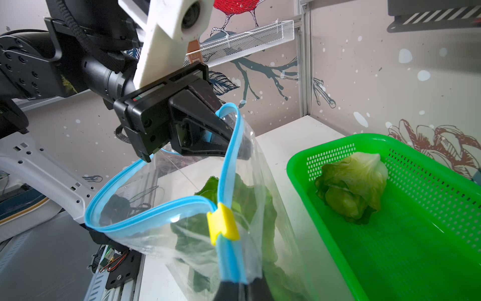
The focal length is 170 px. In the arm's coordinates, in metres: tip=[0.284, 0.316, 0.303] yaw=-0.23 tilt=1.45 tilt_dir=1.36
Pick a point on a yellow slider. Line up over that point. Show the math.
Yellow slider: pixel (223, 227)
Spot straight below the gripper: (242, 245)
Error right in the image ~ -0.003 m
Error up in the image ~ -0.008 m (measured parallel to the ground, though from here the point appears above the landing spot)
Image right, in the arm's axes = (cos(yaw), sin(yaw)) = (cos(-0.23), sin(-0.23)) = (0.974, -0.228)
Image up, in the arm's axes = (-sin(yaw), cos(yaw)) = (0.228, 0.974)
Move = error right * image right + error up * image up = -0.003 * (0.974, -0.228) + (-0.008) * (0.228, 0.974) = (-0.005, -0.007) m
Target = tip + move = (0.284, 0.316) + (-0.005, -0.007) = (0.279, 0.309) m
Distance to move = sqrt((-0.005)**2 + (-0.007)**2) = 0.009 m
Lined up to begin with (within 0.02 m)? 0.009 < 0.02, so yes
